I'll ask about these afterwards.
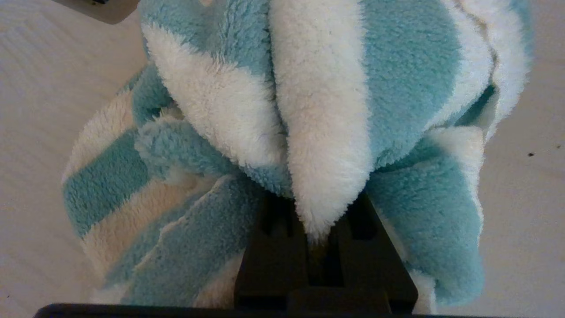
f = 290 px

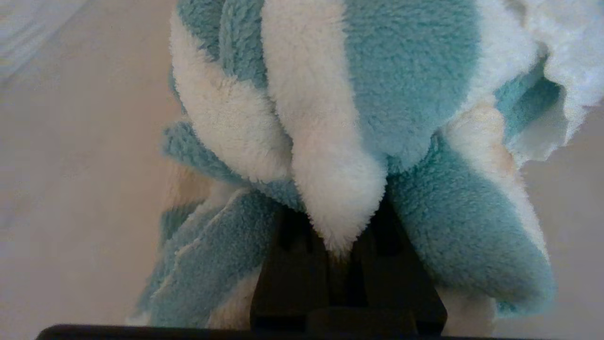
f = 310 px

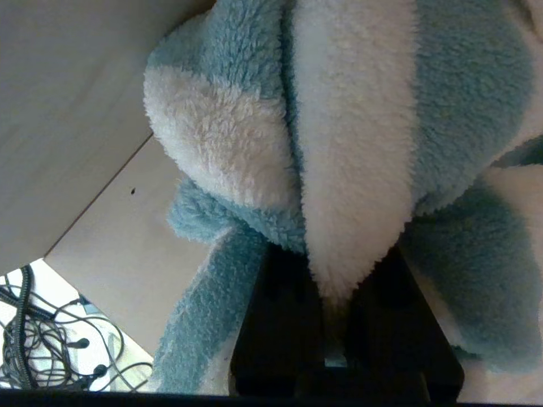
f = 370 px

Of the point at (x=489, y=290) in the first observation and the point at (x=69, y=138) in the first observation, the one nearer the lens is the point at (x=489, y=290) in the first observation.
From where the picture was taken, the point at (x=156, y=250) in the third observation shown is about 22.1 centimeters away.
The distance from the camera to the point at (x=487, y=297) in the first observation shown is 13.0 centimeters.
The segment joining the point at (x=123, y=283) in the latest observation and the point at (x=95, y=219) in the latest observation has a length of 4.1 centimeters.
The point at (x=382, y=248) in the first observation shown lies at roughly 8.0 centimeters from the camera.
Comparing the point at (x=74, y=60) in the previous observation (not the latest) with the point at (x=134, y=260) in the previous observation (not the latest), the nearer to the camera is the point at (x=134, y=260) in the previous observation (not the latest).
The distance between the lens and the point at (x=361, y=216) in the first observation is 9.4 centimeters.
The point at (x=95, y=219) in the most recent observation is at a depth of 21.8 centimeters.
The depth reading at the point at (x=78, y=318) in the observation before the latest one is 19.9 centimeters.
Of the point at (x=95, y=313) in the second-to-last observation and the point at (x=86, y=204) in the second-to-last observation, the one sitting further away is the point at (x=86, y=204) in the second-to-last observation.
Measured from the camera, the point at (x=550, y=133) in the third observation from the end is 14.4 centimeters away.
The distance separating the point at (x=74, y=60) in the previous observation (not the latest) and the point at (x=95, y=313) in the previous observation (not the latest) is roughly 26.3 centimeters.
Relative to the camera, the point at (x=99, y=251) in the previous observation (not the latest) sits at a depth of 21.5 centimeters.
